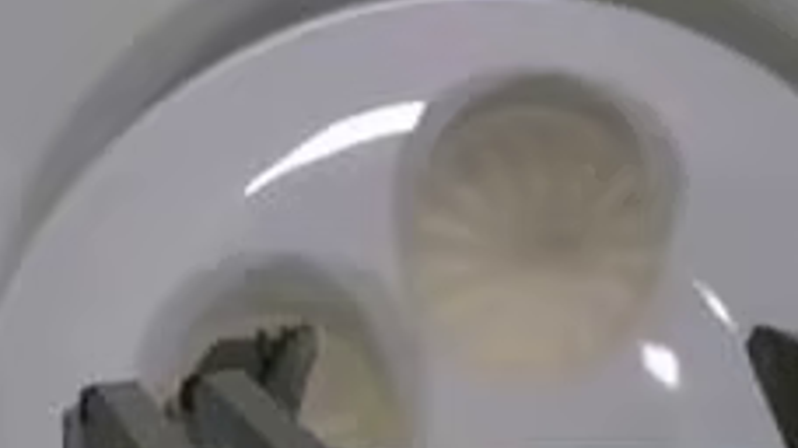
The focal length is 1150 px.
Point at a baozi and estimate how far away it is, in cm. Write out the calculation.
Position in the image: (540, 218)
Edges: (505, 375), (558, 75)
Apparent size = sqrt((558 - 505)^2 + (375 - 75)^2) = 305 px
Physical size: about 9.5 cm
Depth = focal length * physical size / apparent size = 1150 * 9.5 / 305 = 35.8 cm
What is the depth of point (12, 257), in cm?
35.4
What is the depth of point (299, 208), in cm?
34.2
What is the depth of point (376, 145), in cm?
34.1
